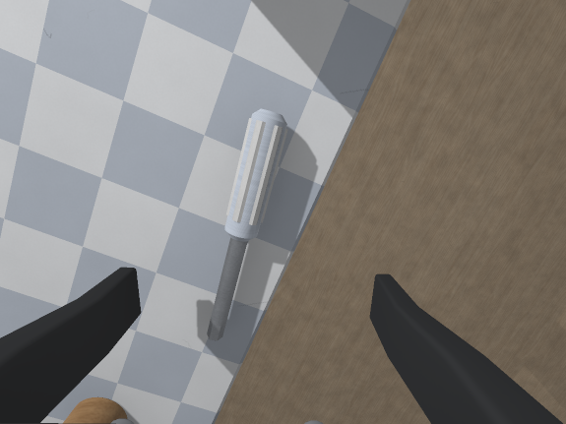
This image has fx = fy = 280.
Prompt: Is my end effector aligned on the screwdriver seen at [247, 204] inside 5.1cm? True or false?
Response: True.

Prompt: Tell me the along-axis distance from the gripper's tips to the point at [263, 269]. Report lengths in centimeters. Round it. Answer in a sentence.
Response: Moving straight along its axis, the tool tip reaches the level of the point at [263, 269] after 2cm.

